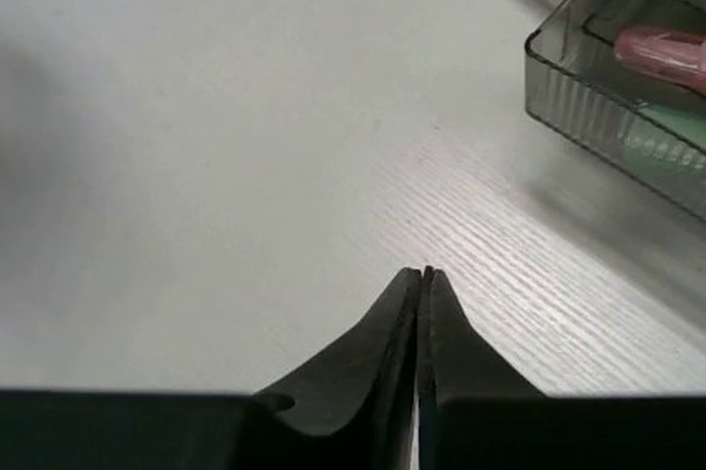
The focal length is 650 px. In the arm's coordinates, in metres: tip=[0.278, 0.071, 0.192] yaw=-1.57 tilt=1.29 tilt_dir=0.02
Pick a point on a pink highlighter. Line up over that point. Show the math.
Pink highlighter: at (691, 60)
Going straight down, the gripper lands at: (460, 391)
Gap right in the picture ≈ 0.106 m
Gap up in the picture ≈ 0.134 m
Picture right, in the arm's axes = (cos(yaw), sin(yaw)) = (cos(-1.57), sin(-1.57)) = (0.001, -1.000)
Picture up, in the arm's axes = (-sin(yaw), cos(yaw)) = (1.000, 0.001)
Move = gap right * picture right + gap up * picture up = 0.106 * (0.001, -1.000) + 0.134 * (1.000, 0.001) = (0.134, -0.106) m
New position = tip + move = (0.278, 0.071) + (0.134, -0.106) = (0.412, -0.035) m
Distance to move = sqrt(0.134^2 + (-0.106)^2) = 0.171 m
Already lined up (within 0.02 m)? 0.171 >= 0.02, so no
